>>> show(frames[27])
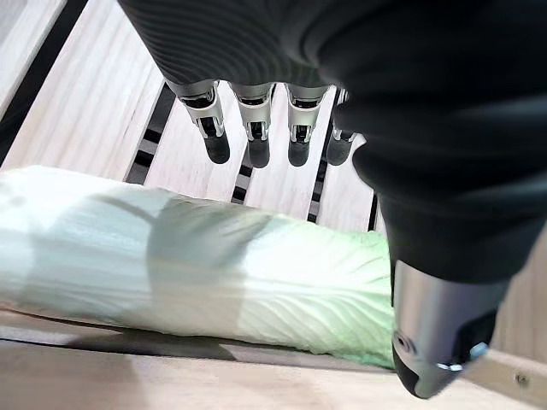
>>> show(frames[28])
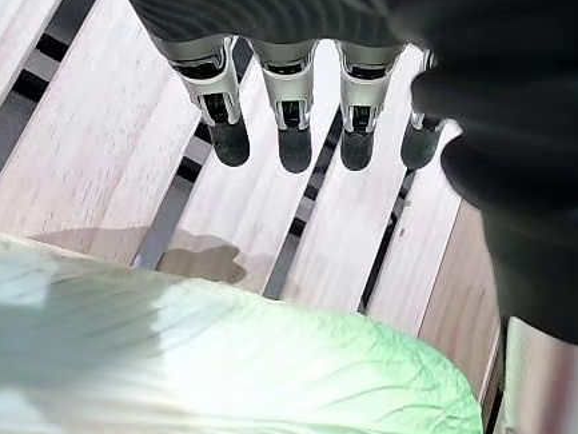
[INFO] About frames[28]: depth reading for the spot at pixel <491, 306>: 0.270 m
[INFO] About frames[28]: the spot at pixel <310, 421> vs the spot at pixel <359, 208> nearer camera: the spot at pixel <310, 421>
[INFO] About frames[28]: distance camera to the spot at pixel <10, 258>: 0.121 m
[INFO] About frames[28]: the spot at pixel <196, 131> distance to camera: 0.225 m
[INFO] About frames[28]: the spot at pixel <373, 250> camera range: 0.281 m
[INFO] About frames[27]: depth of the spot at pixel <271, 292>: 0.126 m
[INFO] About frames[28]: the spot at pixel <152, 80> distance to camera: 0.215 m
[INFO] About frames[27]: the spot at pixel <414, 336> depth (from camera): 0.063 m
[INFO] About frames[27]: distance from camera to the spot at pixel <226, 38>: 0.069 m
